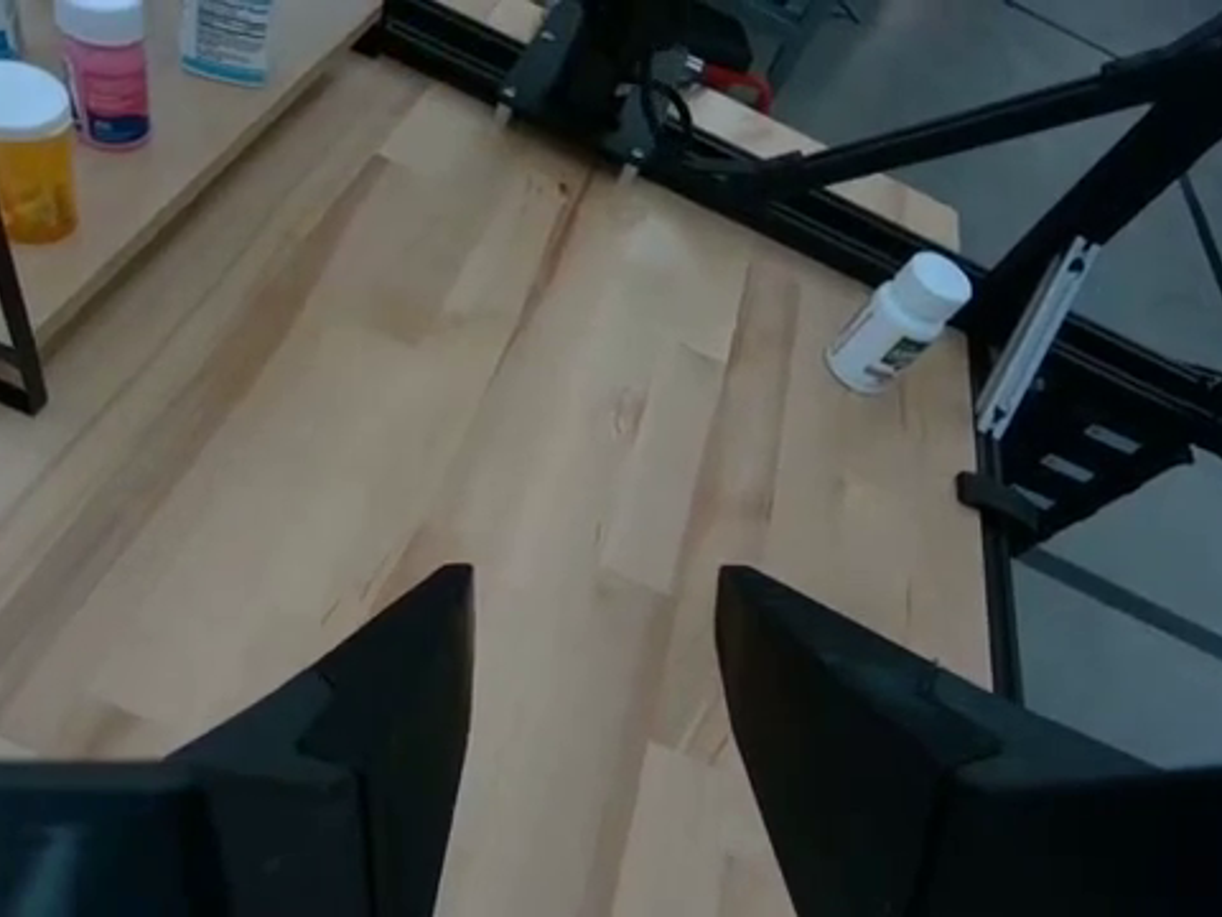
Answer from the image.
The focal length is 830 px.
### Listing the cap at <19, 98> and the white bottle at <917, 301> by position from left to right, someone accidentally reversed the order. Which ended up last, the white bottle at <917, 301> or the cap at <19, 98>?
the cap

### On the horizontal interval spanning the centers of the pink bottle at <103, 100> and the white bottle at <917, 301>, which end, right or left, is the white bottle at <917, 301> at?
right

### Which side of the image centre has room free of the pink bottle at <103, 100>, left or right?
right

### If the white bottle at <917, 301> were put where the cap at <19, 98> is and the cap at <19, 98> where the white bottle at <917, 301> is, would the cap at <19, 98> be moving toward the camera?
no

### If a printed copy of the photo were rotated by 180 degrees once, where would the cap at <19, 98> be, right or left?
right

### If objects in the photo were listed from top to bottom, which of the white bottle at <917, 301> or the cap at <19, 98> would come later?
the white bottle

